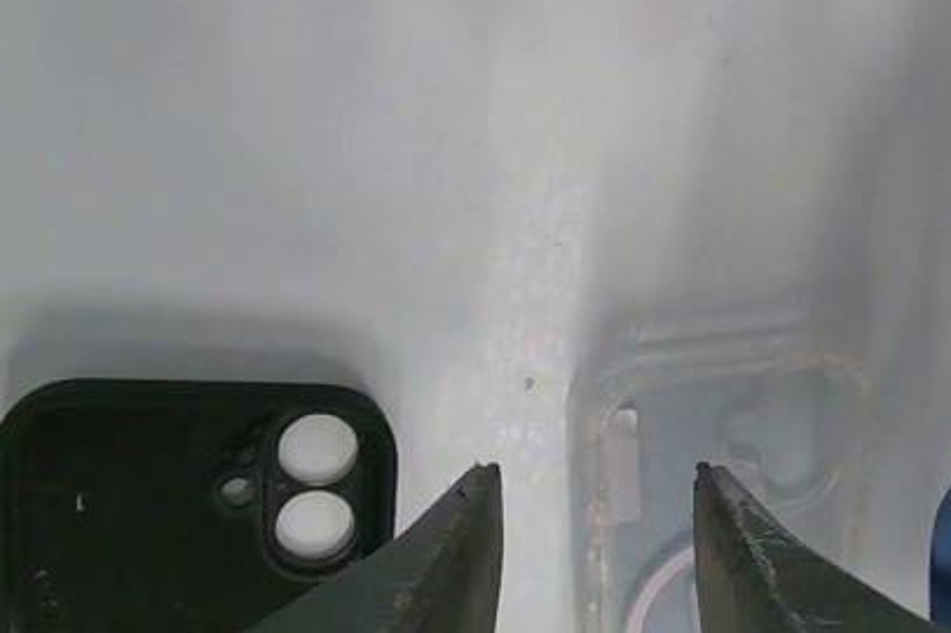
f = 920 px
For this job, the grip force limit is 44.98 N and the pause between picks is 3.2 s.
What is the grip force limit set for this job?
The grip force limit is 44.98 N.
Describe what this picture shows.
Two dark gripper jaws reach over a pale surface holding a black phone case on the left and a clear phone case on the right, with a bit of something blue at the right edge.
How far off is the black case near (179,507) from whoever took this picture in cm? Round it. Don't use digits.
Nineteen centimetres
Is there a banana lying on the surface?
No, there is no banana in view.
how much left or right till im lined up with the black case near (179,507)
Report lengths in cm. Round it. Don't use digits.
Left eight centimetres
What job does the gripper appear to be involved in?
It seems to be handling or sorting phone cases on a pale surface.
